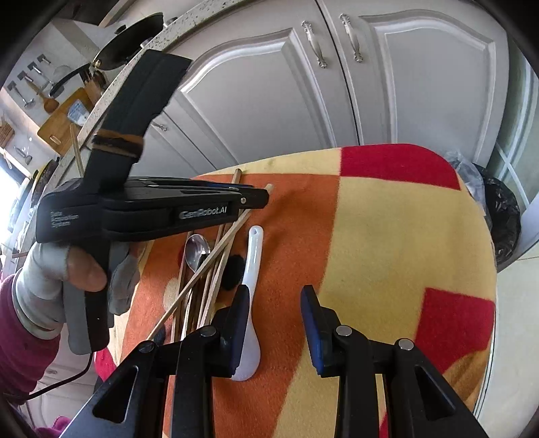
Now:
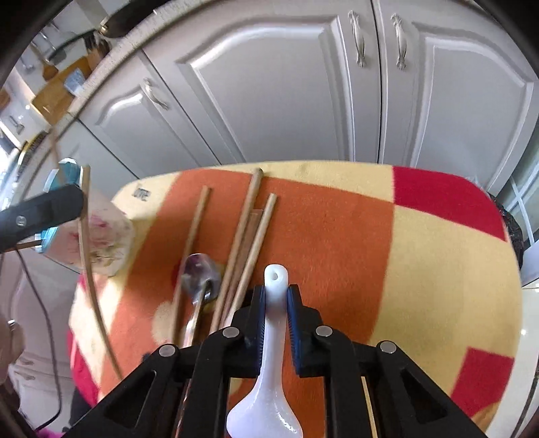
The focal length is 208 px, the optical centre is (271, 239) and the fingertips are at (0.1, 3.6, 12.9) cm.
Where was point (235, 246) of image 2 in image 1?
[221, 226]
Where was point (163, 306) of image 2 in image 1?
[171, 281]
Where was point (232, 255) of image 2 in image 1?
[218, 233]
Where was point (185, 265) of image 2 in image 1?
[186, 244]
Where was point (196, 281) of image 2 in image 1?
[194, 254]
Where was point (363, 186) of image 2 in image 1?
[315, 167]
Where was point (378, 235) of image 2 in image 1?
[326, 202]
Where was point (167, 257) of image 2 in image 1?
[173, 244]
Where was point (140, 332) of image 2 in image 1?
[154, 307]
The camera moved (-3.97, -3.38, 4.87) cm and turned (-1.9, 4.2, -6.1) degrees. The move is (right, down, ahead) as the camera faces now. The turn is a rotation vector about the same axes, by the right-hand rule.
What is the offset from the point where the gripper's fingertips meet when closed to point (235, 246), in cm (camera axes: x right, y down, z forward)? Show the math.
Match in image 1: (221, 226)
Lens distortion: small
Corrected for the turn = (221, 226) rotated by (1.9, -4.2, 6.1) degrees = (206, 213)
Disparity in y = 213 - 246 = -33 px
Pixels from centre = 213 - 239 = -26 px
Depth = (focal length * move down - pixels from centre * move ahead) / disparity = (208 * (-3.38) - (-26) * 4.87) / (-33) = (-703.04 - (-126.62)) / (-33) = -576.42 / (-33) = 17.5 cm
Right of the camera = (x - centre x) * depth / focal length = (235 - 271) * 17.5 / 208 = -3.0 cm
Down from the camera = (y - centre y) * depth / focal length = (246 - 239) * 17.5 / 208 = 0.6 cm
From the fingertips = (right, down, depth) - fingertips = (-3.0, 0.6, 17.5) - (0.1, 3.6, 12.9) = (-3.1, -3.0, 4.6) cm
Would the fingertips close on that exact spot? no
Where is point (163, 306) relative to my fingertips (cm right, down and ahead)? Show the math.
Match in image 1: (171, 281)
Lens distortion: too large to triangulate
Depth by eye ~ 17.5 cm
Right of the camera ~ -10.5 cm
Down from the camera ~ 6.5 cm
From the fingertips = (right, down, depth) - fingertips = (-10.5, 6.5, 17.5) - (0.1, 3.6, 12.9) = (-10.6, 2.9, 4.6) cm
Would the fingertips close on that exact spot? no
